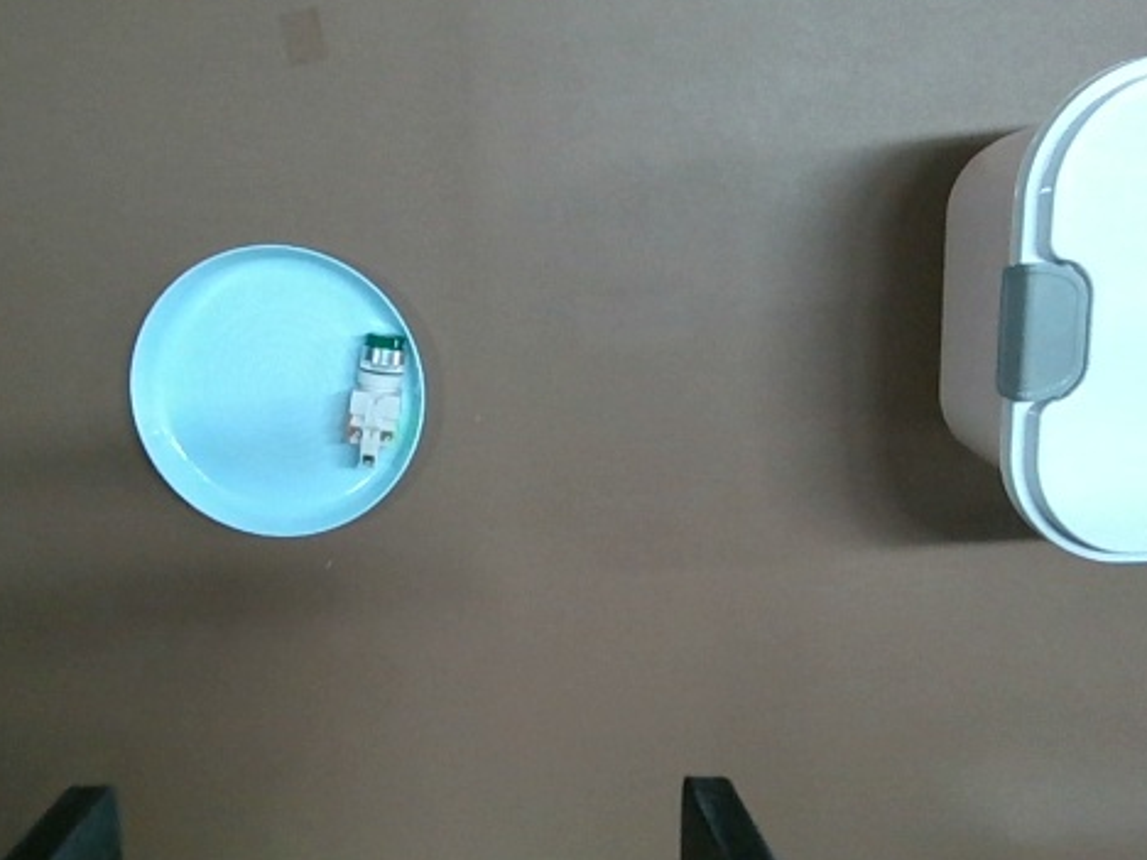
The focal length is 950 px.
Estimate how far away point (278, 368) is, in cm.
60.4
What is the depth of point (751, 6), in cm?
55.1
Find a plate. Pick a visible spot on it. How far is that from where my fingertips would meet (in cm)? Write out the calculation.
Where the fingertips would meet: pixel (407, 802), depth ≈ 16.4 cm
Plate: pixel (248, 346), depth ≈ 60.1 cm
Forward = object depth - fingertip depth = 60.1 - 16.4 = 43.7 cm
Right of the fingertips ≈ -12.8 cm
Down from the fingertips ≈ -12.4 cm
Total distance = √(forward² + right² + down²) = √(43.7² + (-12.8)² + (-12.4)²) = 47.2 cm
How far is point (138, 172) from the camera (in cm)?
58.0
